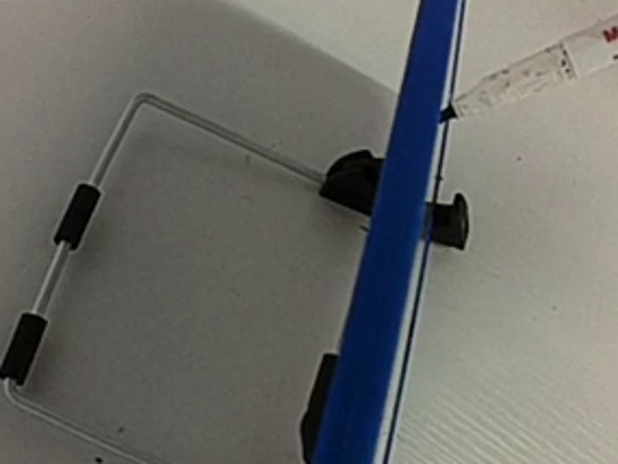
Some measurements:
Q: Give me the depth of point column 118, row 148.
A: approximately 33.2 cm
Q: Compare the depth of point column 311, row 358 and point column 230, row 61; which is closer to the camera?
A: point column 311, row 358
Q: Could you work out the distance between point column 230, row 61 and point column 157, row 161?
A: approximately 7.8 cm
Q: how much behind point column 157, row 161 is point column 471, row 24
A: approximately 12.7 cm
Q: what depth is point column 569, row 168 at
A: approximately 42.1 cm
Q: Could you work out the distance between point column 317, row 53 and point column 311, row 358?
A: approximately 17.8 cm
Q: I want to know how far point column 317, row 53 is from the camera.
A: approximately 40.2 cm
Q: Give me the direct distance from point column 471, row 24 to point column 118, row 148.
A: approximately 25.2 cm
